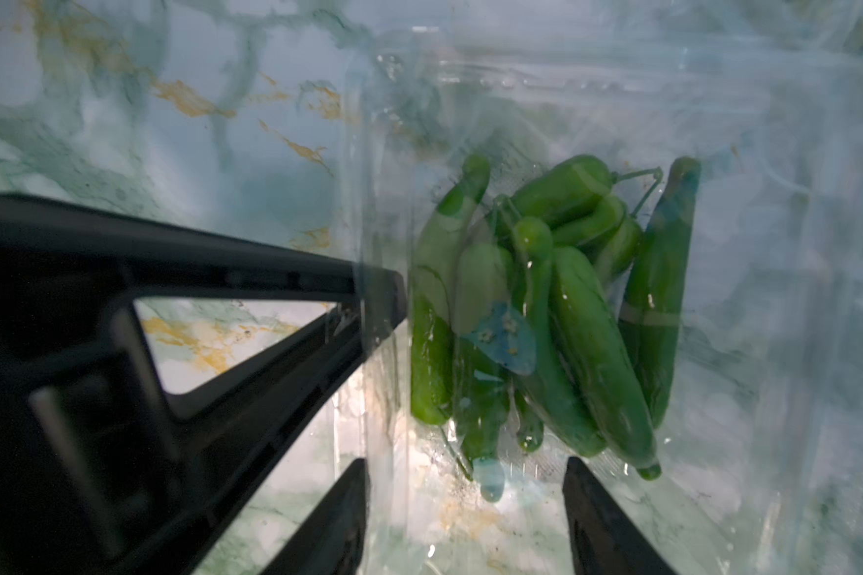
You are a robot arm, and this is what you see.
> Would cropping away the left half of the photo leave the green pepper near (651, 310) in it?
Yes.
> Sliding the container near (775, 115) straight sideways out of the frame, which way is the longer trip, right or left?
Left.
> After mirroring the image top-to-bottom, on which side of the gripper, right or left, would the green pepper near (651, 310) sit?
Right.
